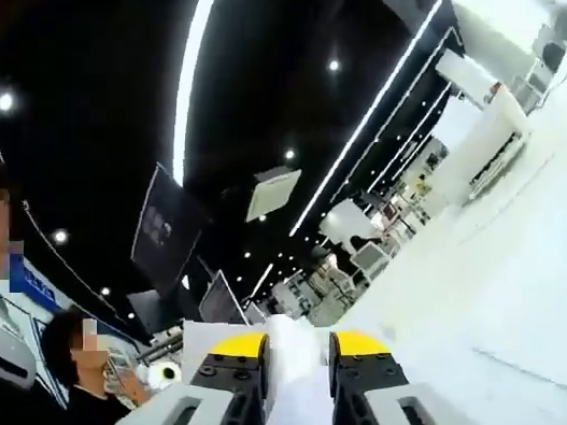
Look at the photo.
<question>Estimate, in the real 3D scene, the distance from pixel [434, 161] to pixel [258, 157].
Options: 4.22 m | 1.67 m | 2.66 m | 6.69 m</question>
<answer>4.22 m</answer>
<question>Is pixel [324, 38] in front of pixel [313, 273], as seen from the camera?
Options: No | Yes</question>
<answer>Yes</answer>
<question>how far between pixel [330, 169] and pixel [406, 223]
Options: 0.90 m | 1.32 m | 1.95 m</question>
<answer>1.95 m</answer>
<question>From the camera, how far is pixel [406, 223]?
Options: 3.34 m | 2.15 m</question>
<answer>3.34 m</answer>
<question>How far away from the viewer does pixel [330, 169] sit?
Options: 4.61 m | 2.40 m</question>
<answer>4.61 m</answer>
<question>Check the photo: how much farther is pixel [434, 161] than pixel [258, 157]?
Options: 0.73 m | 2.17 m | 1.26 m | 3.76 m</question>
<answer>1.26 m</answer>
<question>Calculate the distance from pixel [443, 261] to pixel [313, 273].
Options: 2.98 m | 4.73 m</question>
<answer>4.73 m</answer>
